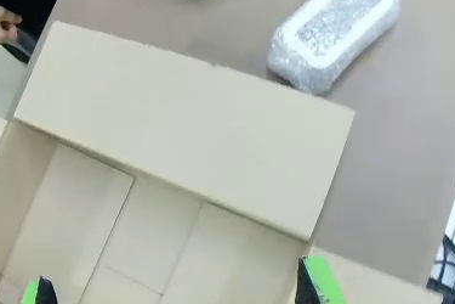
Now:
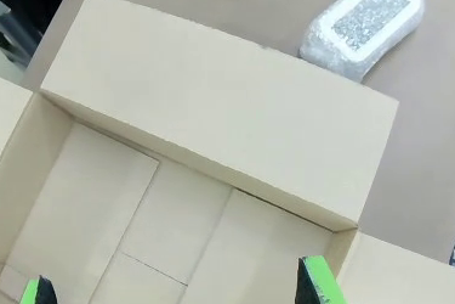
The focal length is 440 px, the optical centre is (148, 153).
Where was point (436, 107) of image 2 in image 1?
[416, 107]
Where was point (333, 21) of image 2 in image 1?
[296, 27]
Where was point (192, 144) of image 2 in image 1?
[147, 164]
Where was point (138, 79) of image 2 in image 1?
[98, 104]
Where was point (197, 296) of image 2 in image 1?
out of view
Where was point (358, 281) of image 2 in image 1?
hidden
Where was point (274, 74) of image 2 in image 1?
[224, 91]
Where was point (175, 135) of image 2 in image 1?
[131, 156]
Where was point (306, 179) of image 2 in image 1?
[256, 195]
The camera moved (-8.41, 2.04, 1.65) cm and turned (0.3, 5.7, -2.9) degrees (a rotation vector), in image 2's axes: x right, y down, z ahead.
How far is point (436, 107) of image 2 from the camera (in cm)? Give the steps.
Match in image 1: (416, 107)
Lens distortion: too large to triangulate
Estimated depth ≈ 45.4 cm
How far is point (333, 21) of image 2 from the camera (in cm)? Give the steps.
Match in image 1: (296, 27)
Lens distortion: too large to triangulate
Estimated depth ≈ 45.2 cm
